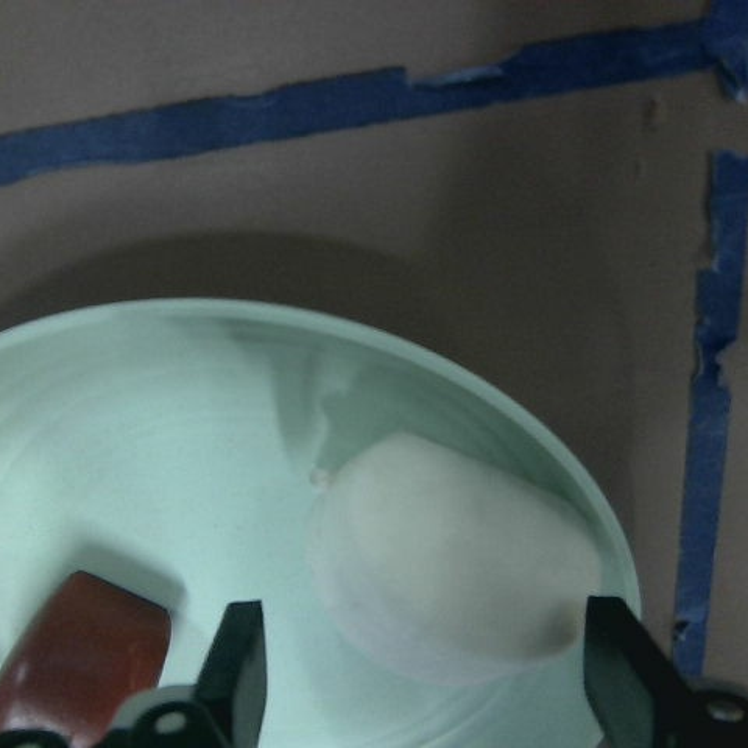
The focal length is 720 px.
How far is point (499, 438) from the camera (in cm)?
16.3
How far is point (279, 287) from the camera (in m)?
0.161
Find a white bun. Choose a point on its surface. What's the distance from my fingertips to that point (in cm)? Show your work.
Where the fingertips would meet: pixel (421, 636), depth ≈ 16.0 cm
White bun: pixel (455, 569), depth ≈ 15.6 cm
Forward = object depth - fingertip depth = 15.6 - 16.0 = -0.4 cm
Right of the fingertips ≈ 0.7 cm
Down from the fingertips ≈ -1.6 cm
Straight-line distance = sqrt(forward^2 + right^2 + down^2) = sqrt((-0.4)^2 + 0.7^2 + (-1.6)^2) = 1.8 cm
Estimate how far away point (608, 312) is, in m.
0.163
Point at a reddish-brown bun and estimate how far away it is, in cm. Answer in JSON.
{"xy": [74, 663], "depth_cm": 17.7}
